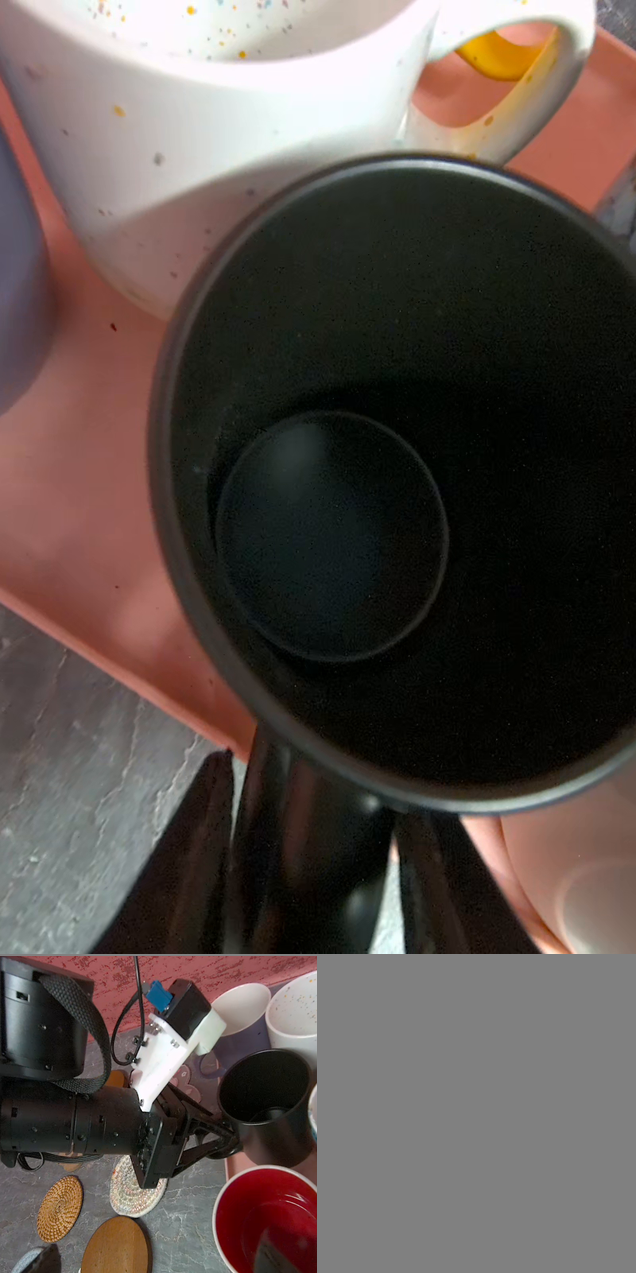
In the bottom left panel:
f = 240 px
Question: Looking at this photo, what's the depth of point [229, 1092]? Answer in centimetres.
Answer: ~24.9 cm

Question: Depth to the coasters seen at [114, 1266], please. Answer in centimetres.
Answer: ~29.6 cm

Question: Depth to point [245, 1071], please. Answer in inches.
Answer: ~9.8 in

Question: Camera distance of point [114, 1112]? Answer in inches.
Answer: ~7.3 in

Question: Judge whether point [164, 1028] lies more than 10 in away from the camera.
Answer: No

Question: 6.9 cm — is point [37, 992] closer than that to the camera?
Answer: No

